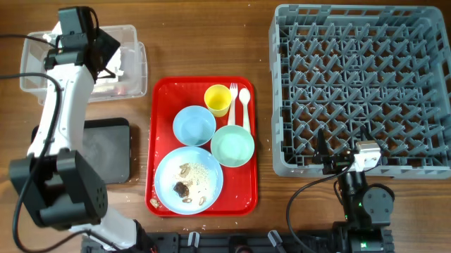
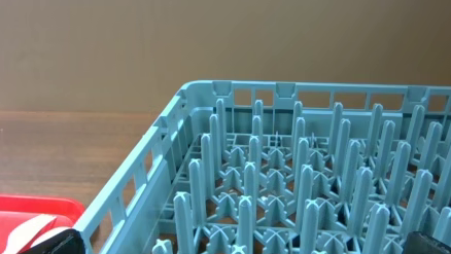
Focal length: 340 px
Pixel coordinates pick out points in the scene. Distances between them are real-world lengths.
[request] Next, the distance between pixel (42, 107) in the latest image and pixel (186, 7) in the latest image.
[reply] About 35.8 cm apart.
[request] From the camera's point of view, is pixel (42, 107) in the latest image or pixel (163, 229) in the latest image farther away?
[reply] Pixel (42, 107) in the latest image.
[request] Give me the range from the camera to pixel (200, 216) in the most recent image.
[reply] I'd say 34.8 cm.
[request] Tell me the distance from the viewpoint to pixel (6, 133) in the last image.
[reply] Pixel (6, 133) in the last image sits about 59.6 cm away.
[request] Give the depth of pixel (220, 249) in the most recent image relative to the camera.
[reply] Estimated at 32.5 cm.
